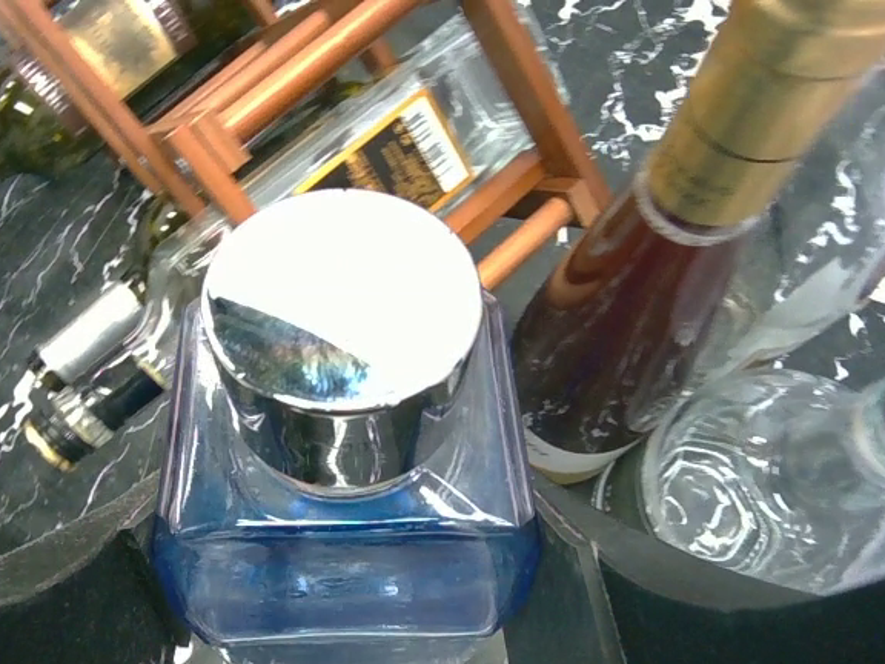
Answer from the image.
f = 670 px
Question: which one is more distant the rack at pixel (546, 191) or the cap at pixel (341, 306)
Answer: rack

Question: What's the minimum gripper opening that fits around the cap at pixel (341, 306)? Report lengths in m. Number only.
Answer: 0.034

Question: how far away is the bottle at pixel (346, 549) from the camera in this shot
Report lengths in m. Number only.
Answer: 0.091

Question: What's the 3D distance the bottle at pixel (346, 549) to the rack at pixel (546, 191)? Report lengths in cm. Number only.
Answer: 22.7

